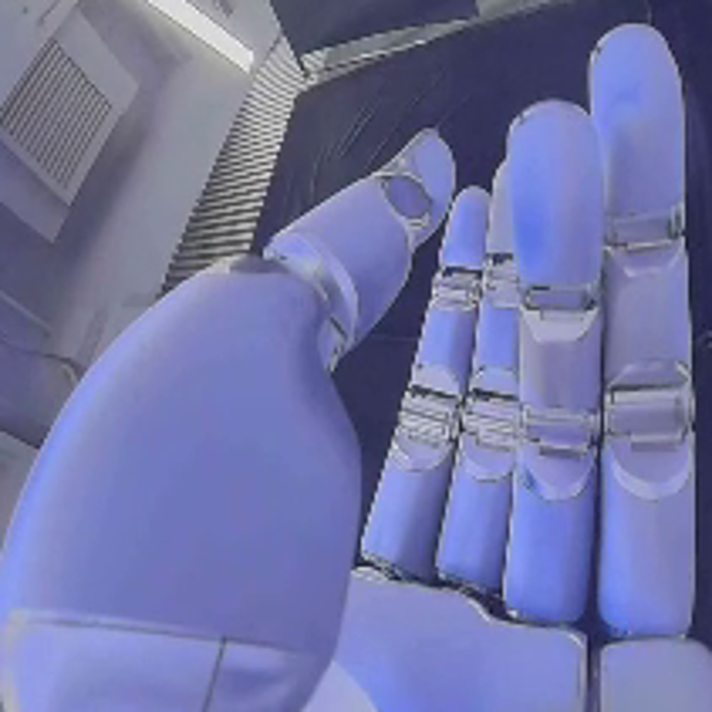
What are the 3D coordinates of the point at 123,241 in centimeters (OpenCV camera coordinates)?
(-89.8, -34.6, 159.8)

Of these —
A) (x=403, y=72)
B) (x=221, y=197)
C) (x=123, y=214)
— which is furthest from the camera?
(x=123, y=214)

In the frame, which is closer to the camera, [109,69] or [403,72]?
[403,72]

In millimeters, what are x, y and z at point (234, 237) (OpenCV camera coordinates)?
(-324, -251, 1171)

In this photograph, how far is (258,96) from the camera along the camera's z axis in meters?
1.42

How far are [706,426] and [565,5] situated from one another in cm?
77.8

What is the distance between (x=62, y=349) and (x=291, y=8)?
1230mm

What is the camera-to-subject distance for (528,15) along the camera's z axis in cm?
90.1

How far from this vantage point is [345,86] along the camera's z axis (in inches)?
45.16

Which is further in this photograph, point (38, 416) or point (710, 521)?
point (38, 416)

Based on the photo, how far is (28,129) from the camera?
4.317 feet

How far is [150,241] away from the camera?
1.67 m

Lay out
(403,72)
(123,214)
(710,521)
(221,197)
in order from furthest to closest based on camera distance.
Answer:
(123,214)
(221,197)
(403,72)
(710,521)

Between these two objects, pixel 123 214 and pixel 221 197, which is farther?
pixel 123 214

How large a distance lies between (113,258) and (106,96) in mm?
523

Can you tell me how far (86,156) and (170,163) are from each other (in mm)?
351

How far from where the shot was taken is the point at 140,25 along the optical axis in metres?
1.58

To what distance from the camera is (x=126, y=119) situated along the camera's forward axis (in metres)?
1.58

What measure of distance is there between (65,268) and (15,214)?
0.25m

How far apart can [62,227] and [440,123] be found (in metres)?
1.37

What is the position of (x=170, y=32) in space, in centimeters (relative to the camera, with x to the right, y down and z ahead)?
(-80.6, -111.8, 167.9)

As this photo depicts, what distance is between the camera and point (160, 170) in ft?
5.53

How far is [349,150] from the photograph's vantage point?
1049mm
